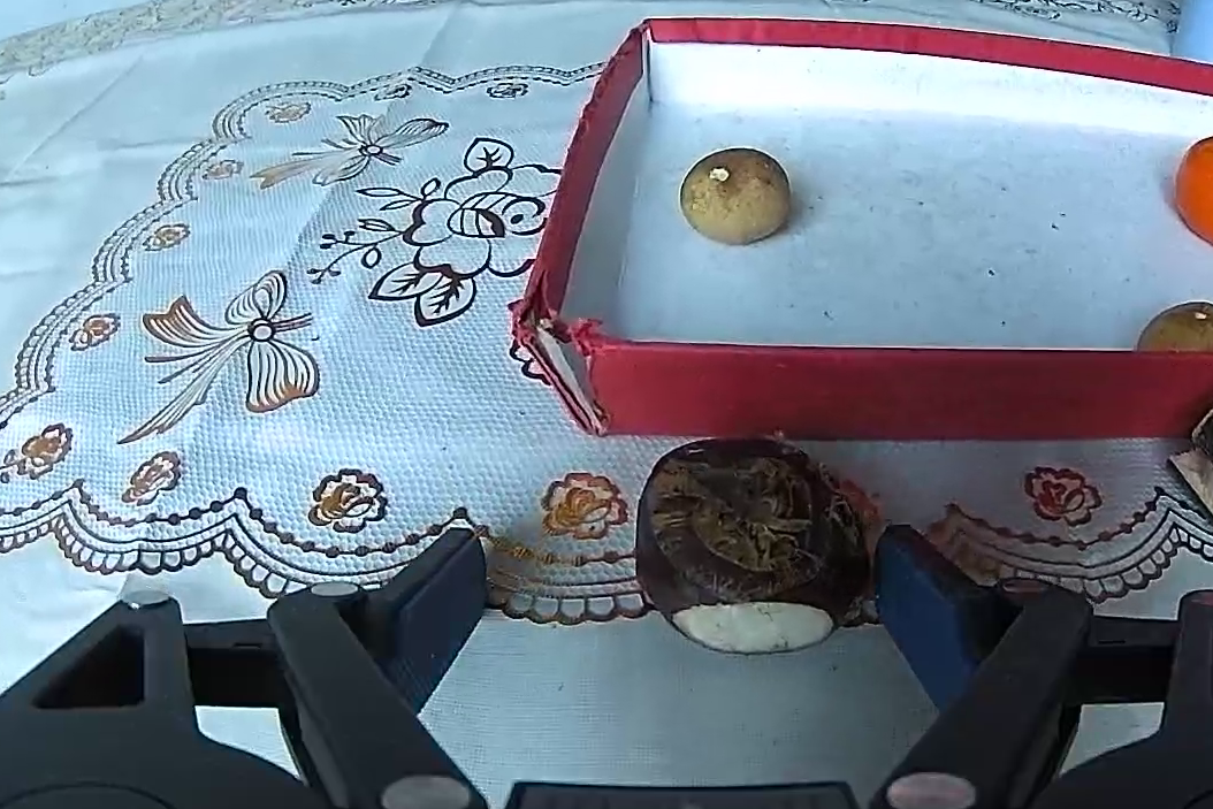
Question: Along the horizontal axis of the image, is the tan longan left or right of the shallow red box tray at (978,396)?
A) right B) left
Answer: B

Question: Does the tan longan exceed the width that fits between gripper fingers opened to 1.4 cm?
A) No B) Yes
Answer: B

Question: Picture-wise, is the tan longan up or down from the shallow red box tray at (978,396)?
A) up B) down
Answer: A

